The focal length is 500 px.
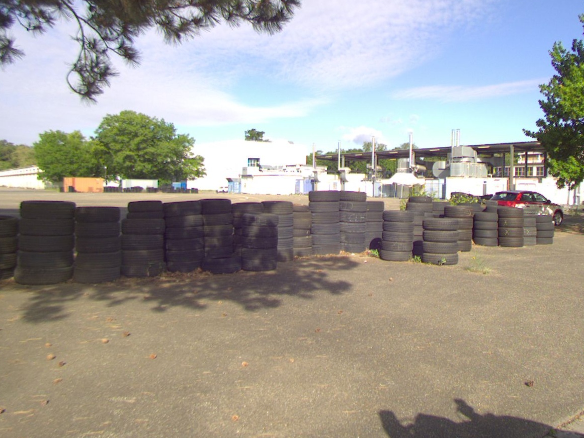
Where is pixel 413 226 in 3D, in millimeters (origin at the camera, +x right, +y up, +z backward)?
(2560, -152, -10356)

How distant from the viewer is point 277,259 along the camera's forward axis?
345 inches

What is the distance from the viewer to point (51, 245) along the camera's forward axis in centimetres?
741

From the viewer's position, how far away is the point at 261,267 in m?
8.49

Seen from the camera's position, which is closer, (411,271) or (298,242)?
(411,271)

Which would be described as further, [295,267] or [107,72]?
[295,267]

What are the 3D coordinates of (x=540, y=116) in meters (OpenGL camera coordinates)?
(8.88, 3.49, -17.18)

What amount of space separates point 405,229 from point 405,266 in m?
1.04

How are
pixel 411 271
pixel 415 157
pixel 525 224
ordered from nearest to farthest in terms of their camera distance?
1. pixel 411 271
2. pixel 525 224
3. pixel 415 157

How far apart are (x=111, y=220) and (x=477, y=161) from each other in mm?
60587

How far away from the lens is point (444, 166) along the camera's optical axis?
6733 centimetres

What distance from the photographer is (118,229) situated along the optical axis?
7.79m

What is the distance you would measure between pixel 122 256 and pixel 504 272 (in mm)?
6227

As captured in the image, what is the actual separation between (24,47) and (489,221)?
38.4 feet

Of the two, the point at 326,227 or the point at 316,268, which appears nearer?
the point at 316,268

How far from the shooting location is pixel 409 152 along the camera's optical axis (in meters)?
76.3

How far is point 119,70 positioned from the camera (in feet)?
14.8

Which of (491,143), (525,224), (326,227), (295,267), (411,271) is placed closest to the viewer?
(411,271)

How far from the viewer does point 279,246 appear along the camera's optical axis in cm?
950

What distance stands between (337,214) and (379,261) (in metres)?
1.61

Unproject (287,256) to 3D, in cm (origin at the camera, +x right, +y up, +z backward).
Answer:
(-6, -69, -955)

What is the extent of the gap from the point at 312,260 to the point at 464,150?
2195 inches

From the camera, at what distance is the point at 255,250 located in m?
8.48
